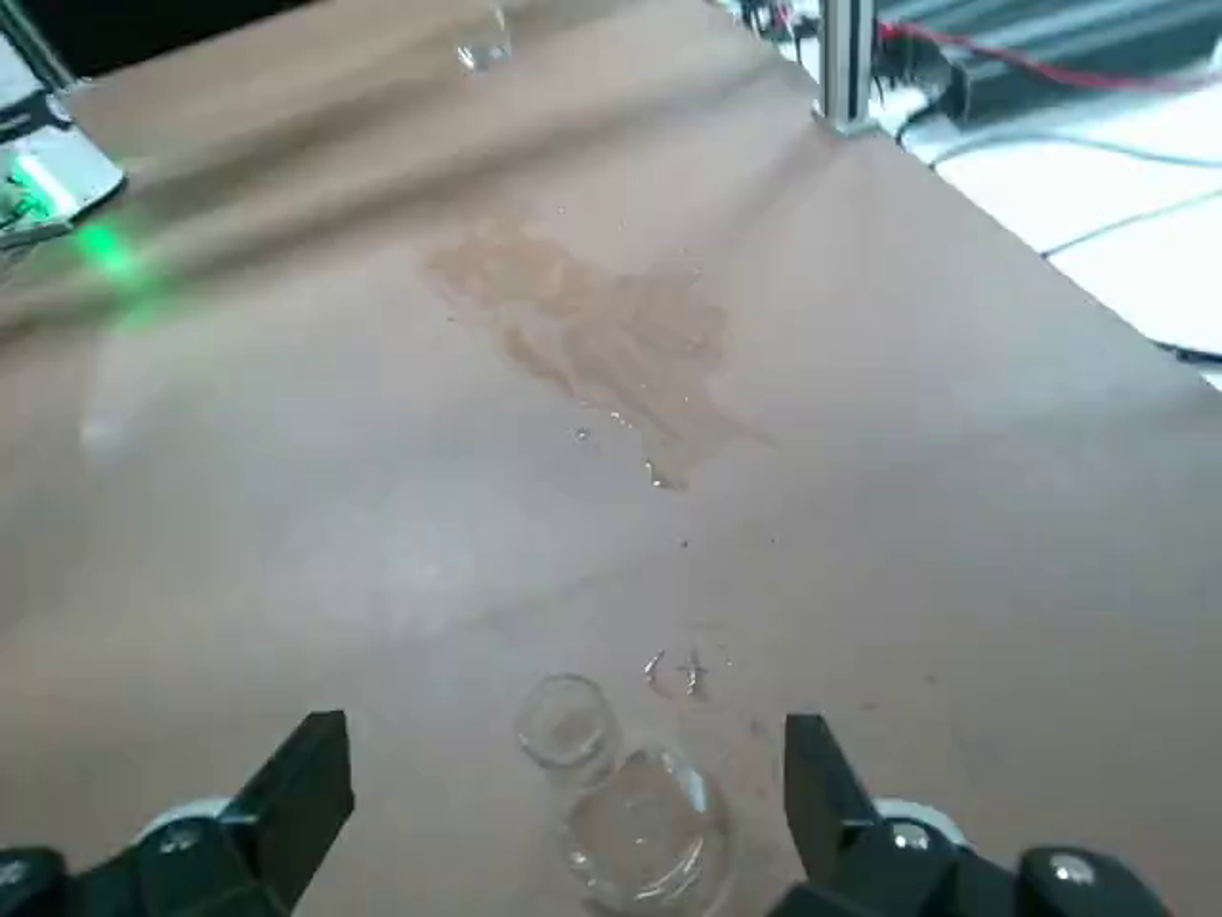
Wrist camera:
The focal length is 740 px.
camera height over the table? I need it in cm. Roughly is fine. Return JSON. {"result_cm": 41}
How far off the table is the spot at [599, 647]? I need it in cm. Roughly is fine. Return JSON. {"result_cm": 0}
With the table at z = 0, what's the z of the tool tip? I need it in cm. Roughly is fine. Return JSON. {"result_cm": 26}
